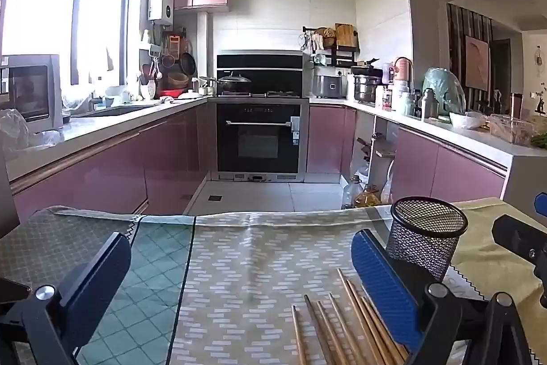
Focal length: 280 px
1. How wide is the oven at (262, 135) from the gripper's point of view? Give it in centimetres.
approx. 82 cm
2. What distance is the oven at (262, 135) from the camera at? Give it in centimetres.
approx. 247 cm
